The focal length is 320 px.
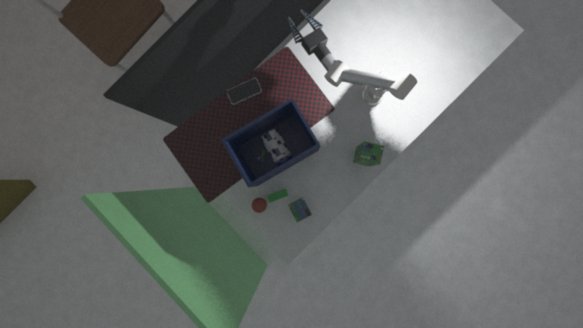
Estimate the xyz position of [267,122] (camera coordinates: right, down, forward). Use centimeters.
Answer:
(-9.3, -16.2, 123.9)

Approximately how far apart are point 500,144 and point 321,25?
148.2cm

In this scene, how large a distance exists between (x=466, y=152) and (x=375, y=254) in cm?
85.3

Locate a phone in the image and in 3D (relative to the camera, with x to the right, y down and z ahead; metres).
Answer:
[244,91], at (-0.204, -0.314, 1.362)

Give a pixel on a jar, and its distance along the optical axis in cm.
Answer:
(276, 147), 127.0 cm

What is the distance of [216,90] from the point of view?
1886 mm

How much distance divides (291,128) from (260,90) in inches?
8.35

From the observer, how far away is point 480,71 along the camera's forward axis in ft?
4.33

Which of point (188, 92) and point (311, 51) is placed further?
point (188, 92)

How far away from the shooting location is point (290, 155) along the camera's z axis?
4.244 ft

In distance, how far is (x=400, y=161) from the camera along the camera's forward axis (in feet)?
6.54

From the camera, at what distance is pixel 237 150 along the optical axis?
1.29 m

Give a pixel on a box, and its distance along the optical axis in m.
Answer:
(368, 154), 1.134 m

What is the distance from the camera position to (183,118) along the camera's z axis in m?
1.83

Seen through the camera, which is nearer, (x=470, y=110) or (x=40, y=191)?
(x=470, y=110)

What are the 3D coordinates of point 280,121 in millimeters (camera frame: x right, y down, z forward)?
(-46, -182, 1345)

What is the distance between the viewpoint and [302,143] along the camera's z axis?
4.408ft

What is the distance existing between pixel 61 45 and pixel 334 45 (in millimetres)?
1949

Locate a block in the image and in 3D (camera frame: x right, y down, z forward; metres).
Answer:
[277,195], at (-0.058, 0.132, 1.314)

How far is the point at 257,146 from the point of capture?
135.4cm

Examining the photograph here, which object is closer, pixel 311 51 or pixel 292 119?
pixel 311 51
